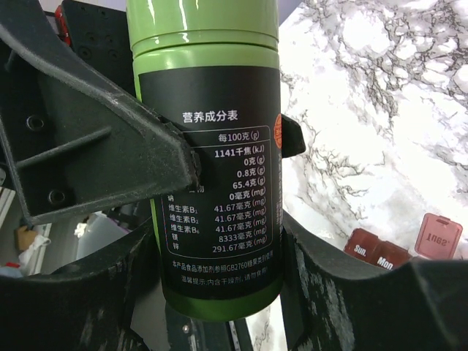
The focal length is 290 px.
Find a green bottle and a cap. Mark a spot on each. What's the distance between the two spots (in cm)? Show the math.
Green bottle: pixel (207, 60), depth ≈ 8.3 cm
Cap: pixel (159, 23), depth ≈ 8.3 cm
Offset across the image ≈ 1.8 cm
Depth offset = 8.3 - 8.3 = 0.0 cm
Total distance = sqrt(offset across the image^2 + depth offset^2) = sqrt(1.8^2 + 0.0^2) = 1.8 cm
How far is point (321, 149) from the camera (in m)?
0.39
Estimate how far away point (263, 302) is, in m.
0.11
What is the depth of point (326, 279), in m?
0.06
